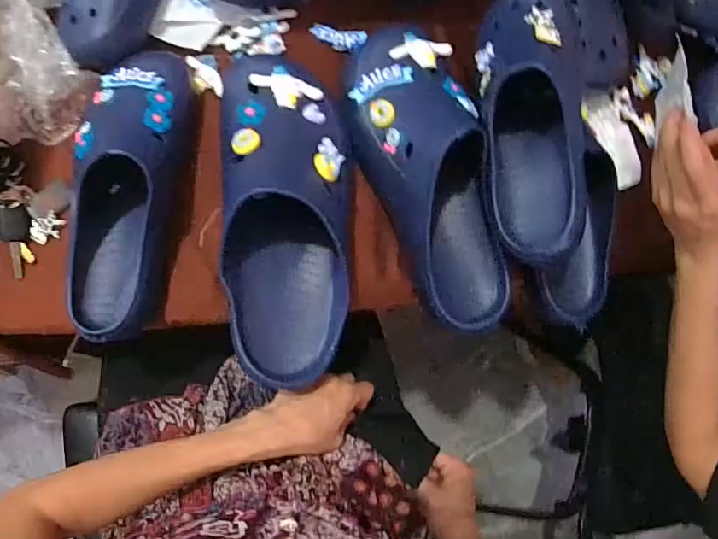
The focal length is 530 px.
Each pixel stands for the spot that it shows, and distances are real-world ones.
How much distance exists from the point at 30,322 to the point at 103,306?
89 mm

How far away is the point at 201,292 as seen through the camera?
18.97 inches

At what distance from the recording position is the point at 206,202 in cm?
49.3

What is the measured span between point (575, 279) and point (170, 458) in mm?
433

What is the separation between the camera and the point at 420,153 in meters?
0.451

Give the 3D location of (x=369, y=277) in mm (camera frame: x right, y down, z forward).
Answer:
(11, 8, 515)

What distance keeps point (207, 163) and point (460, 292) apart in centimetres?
27.4

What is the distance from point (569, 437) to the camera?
0.909m

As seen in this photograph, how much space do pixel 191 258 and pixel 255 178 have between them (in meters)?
0.116

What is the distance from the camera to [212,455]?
414mm

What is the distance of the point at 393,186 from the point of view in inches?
19.33

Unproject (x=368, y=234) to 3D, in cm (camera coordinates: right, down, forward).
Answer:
(1.0, -3.4, 51.5)

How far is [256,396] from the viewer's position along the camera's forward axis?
57.3 cm

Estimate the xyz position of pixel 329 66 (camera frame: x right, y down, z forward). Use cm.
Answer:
(-2.2, -21.4, 53.3)

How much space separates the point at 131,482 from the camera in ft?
1.252

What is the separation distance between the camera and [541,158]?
45.6cm
